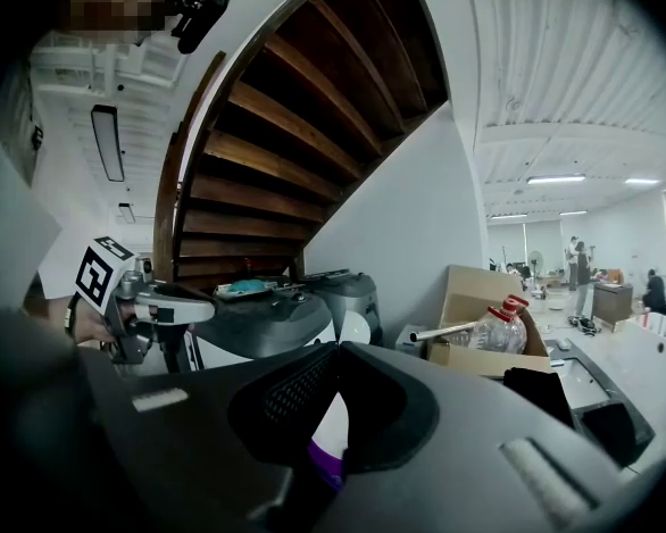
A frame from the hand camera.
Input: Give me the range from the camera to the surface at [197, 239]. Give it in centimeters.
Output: 115.8 centimeters
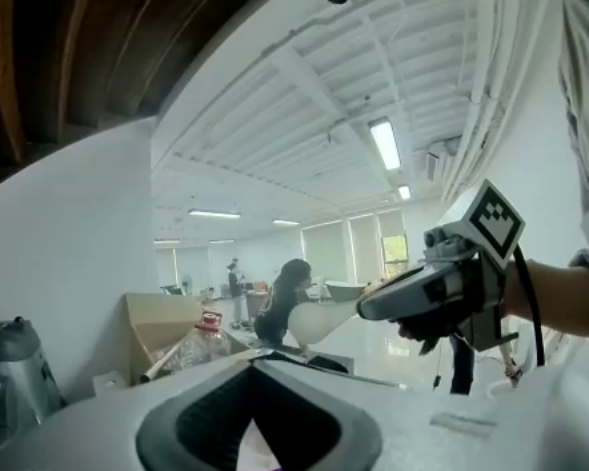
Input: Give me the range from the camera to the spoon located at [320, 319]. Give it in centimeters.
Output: 21.1 centimeters
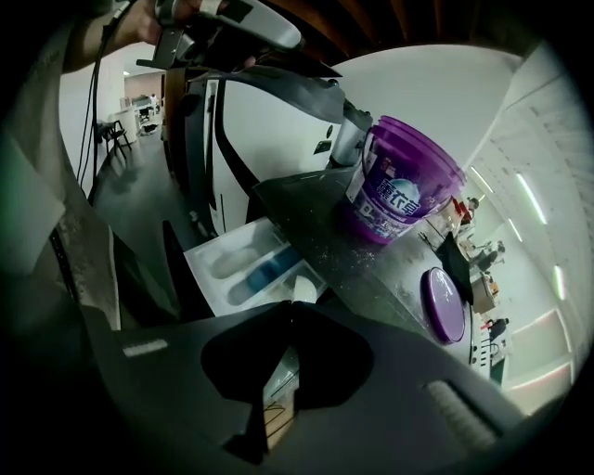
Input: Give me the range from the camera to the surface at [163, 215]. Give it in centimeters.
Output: 96.1 centimeters
